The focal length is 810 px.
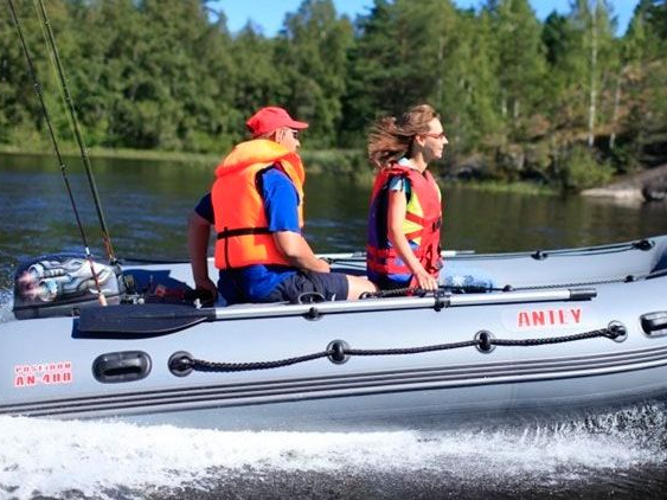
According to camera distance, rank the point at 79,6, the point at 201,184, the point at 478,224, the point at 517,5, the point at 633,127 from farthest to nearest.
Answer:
the point at 79,6
the point at 517,5
the point at 633,127
the point at 201,184
the point at 478,224

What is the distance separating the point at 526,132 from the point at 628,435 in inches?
1249

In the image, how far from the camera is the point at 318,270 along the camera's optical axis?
4228mm

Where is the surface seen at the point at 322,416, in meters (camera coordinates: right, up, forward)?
(-0.05, -0.82, 4.03)

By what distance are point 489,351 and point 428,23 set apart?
37044 mm

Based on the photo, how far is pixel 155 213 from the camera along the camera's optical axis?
14.5 metres

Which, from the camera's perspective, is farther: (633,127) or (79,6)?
(79,6)

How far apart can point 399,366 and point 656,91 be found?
30.2 m

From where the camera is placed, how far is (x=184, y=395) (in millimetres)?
3880

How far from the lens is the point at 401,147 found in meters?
4.34

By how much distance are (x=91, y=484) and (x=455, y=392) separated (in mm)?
1753

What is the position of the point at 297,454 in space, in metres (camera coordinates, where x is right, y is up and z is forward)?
(-0.17, -0.99, 3.97)

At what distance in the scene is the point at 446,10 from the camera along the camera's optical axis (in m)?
39.5

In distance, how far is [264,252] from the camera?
13.4 feet

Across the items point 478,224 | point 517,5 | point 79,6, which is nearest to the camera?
point 478,224

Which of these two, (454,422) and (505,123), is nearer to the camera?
(454,422)

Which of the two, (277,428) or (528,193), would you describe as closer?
(277,428)

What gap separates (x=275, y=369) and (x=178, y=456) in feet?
1.95

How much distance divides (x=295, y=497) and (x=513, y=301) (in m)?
1.52

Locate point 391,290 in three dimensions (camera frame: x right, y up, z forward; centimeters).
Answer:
(31, -22, 433)

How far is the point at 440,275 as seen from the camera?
193 inches

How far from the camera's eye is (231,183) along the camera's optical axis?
13.3 feet

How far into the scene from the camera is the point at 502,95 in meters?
37.2
